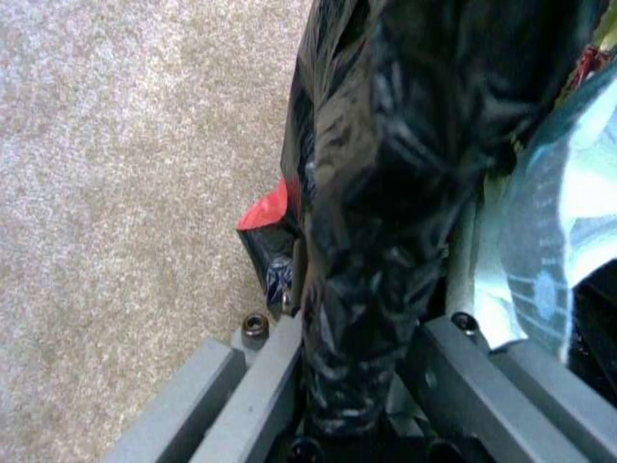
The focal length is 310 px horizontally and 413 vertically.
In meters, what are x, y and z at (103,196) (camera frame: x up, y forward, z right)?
(0.023, 0.275, -0.181)

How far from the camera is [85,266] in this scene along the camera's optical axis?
260 mm

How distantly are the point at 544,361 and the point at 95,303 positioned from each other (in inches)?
11.54

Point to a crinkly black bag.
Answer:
(385, 161)

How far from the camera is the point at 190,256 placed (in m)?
0.28

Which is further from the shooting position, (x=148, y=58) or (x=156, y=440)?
(x=148, y=58)

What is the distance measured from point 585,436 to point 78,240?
12.68 inches

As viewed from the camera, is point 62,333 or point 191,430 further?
point 62,333

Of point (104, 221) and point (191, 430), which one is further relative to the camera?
point (104, 221)

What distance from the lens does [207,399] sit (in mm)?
73

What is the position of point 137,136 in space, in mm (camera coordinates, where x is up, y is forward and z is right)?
(67, 292, -161)

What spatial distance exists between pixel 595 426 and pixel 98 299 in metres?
0.30

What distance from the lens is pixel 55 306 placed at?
0.817ft

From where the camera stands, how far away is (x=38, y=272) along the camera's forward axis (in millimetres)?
252

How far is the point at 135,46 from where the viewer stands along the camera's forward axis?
312mm

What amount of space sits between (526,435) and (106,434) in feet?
0.90

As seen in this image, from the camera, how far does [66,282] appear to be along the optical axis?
254 millimetres

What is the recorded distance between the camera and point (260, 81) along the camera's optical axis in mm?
324
